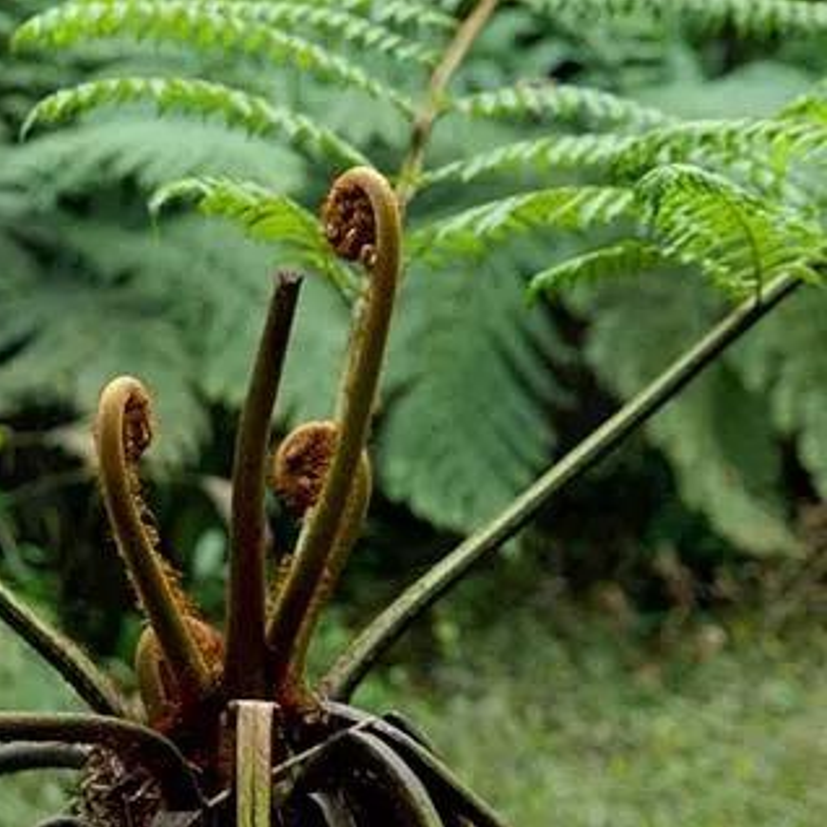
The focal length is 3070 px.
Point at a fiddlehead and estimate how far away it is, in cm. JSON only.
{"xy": [378, 256], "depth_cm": 197.0}
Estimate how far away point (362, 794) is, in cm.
199.7
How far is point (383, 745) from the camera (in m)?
1.95
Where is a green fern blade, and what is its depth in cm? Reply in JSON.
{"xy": [204, 37], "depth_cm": 266.3}
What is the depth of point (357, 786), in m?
2.00
